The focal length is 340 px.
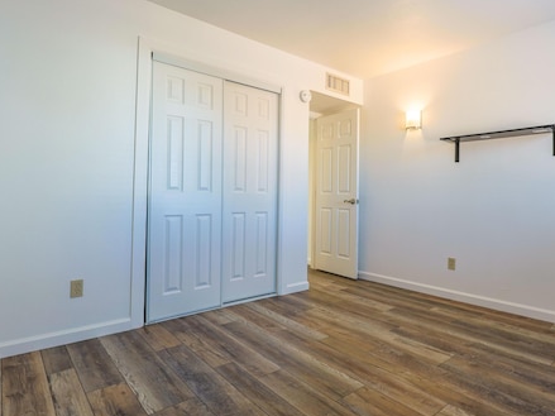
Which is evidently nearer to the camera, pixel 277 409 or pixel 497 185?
pixel 277 409

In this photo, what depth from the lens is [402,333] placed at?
2461 mm

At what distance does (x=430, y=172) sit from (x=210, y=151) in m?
2.19

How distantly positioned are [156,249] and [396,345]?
186cm

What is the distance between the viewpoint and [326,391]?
1.76 meters

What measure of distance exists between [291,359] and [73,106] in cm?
212

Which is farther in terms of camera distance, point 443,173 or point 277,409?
point 443,173

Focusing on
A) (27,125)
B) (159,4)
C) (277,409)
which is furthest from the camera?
(159,4)

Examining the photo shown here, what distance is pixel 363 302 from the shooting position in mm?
3181

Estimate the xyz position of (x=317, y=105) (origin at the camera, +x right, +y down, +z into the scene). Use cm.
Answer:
(51, -127, 414)

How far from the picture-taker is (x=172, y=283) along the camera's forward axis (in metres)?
2.84

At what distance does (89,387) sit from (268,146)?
7.43 feet

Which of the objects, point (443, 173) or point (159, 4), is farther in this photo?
point (443, 173)

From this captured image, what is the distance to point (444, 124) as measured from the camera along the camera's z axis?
3.27 m

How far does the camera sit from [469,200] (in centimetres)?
309

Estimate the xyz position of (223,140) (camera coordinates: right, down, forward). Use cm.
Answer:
(-46, -59, 303)

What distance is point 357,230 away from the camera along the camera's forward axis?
158 inches

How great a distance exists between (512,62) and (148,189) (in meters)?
3.20

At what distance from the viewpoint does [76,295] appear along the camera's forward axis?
2423 mm

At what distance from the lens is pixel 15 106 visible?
7.13ft

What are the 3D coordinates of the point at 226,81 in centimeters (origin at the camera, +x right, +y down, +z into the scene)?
(-43, -112, 302)

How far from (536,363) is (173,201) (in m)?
2.68

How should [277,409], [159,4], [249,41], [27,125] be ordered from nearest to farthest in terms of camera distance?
[277,409] → [27,125] → [159,4] → [249,41]
